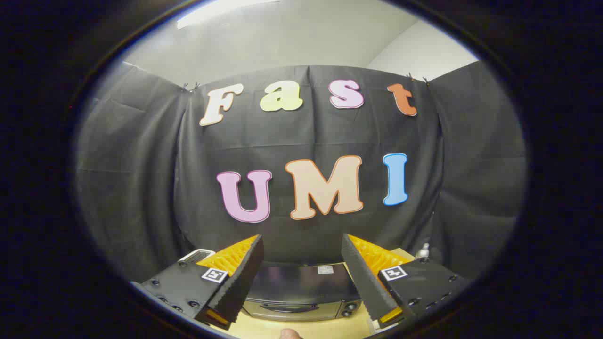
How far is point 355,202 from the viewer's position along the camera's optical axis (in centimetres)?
71.6

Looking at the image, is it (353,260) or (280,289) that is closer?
(353,260)

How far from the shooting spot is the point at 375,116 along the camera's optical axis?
709 millimetres

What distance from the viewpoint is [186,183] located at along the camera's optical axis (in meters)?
0.69

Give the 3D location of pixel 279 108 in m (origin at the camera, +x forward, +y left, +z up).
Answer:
(0.696, 0.126, 0.387)

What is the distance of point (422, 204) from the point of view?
2.449 feet

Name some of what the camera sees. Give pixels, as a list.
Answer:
- toaster oven (299, 292)
- bright white ceiling light strip (216, 9)

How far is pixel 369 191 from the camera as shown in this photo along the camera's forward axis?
720 millimetres

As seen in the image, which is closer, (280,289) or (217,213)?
(280,289)

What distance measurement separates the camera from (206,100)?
2.254 feet

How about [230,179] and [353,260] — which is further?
[230,179]

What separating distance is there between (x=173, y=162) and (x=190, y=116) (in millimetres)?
334

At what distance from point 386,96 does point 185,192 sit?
133.9 centimetres

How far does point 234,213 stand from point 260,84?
2.653 feet

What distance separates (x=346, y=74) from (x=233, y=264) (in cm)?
101.7

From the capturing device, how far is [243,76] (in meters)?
0.69

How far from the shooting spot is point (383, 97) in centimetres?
70.7

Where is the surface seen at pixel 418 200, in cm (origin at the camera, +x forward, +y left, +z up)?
(72.5, -67.4, -16.8)
